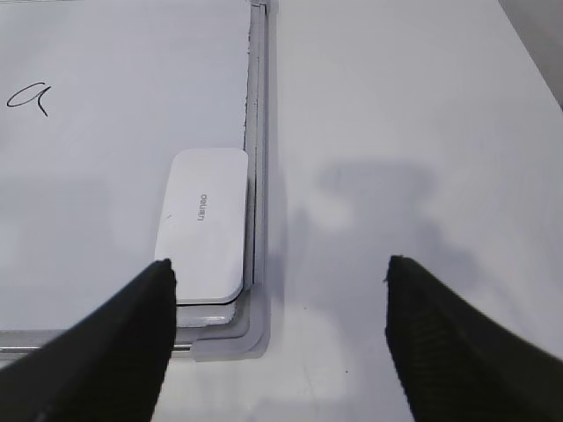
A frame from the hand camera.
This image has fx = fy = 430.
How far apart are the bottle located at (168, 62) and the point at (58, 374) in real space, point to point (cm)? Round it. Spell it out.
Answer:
no bottle in this image
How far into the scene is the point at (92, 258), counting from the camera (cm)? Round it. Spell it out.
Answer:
thirty-three centimetres
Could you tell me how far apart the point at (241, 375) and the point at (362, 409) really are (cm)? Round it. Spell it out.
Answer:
eight centimetres
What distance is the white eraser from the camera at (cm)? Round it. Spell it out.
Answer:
thirty-one centimetres
